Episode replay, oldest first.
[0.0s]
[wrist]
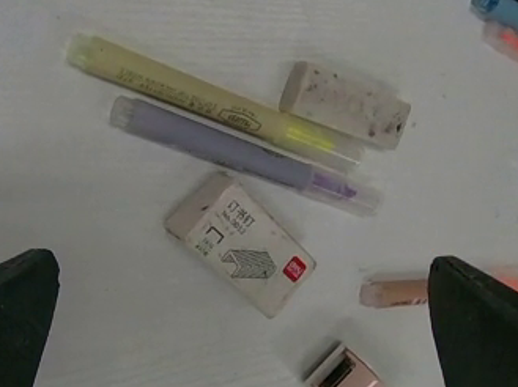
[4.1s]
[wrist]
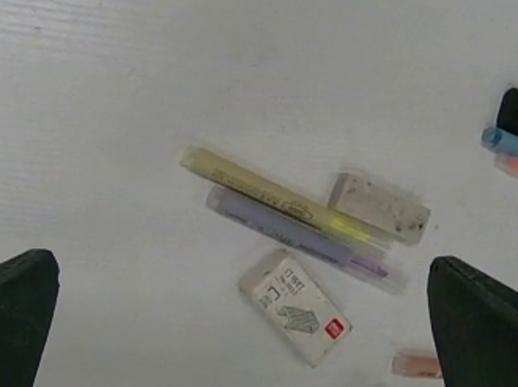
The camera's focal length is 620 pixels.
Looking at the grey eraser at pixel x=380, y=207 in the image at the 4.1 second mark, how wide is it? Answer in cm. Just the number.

2.3

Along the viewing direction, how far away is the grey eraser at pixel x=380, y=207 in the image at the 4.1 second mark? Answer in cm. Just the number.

32.1

